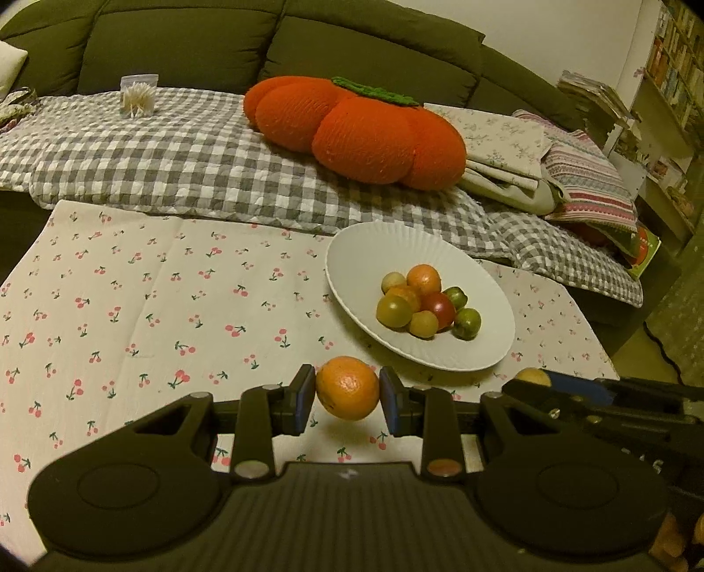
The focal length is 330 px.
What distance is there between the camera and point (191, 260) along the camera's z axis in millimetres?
304

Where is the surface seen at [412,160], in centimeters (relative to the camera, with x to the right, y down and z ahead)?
(8.3, -17.3, 38.9)

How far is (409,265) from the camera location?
380 mm

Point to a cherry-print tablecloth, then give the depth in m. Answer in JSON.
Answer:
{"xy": [131, 308], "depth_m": 0.240}

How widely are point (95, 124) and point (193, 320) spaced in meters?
0.414

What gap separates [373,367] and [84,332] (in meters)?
0.250

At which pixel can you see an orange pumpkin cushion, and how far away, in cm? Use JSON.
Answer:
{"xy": [364, 131], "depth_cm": 35.6}

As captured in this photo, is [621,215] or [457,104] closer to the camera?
[621,215]

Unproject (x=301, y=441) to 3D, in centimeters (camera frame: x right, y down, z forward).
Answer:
(-3.2, 10.0, 20.7)

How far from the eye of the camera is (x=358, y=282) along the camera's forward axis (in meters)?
0.322

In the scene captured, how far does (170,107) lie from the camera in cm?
49.1

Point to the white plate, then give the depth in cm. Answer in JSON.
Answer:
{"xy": [352, 260], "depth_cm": 33.4}

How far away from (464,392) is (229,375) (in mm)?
203

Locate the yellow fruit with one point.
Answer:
(533, 377)

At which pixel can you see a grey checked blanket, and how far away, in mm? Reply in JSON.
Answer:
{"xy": [175, 162], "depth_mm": 336}

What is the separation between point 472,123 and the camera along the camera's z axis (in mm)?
642

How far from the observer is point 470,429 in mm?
94

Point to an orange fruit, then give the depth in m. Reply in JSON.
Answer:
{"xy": [347, 387], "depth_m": 0.145}

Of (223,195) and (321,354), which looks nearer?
(321,354)

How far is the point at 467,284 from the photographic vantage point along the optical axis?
370 millimetres

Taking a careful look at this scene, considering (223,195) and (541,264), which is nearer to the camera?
(223,195)

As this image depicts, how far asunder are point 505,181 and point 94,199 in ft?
2.285

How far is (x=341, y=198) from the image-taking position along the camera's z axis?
402 millimetres
